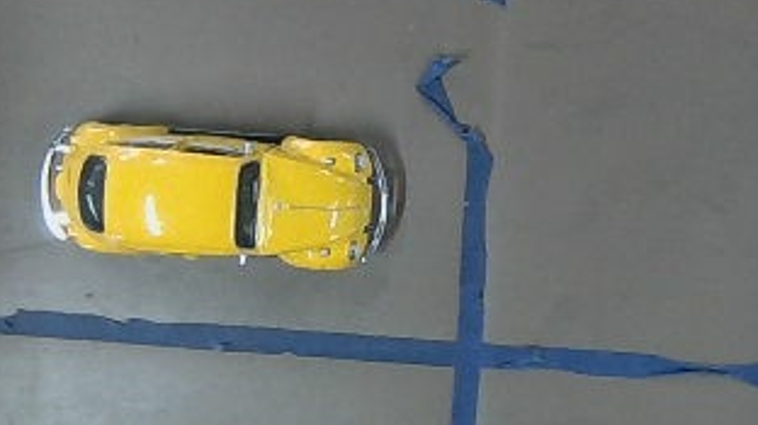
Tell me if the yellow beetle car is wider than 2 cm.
Yes
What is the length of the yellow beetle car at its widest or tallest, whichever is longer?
Roughly 13.7 cm
